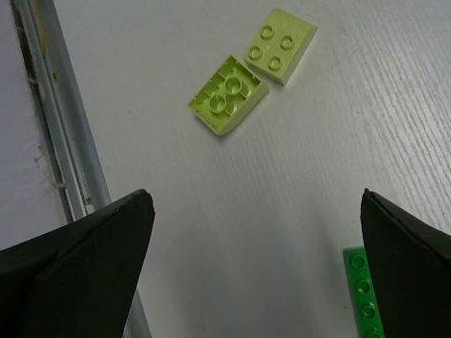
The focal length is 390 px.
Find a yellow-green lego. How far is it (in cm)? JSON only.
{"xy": [234, 90], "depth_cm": 27.7}
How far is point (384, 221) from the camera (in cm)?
12.0
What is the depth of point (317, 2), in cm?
27.9
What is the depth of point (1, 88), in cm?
32.0
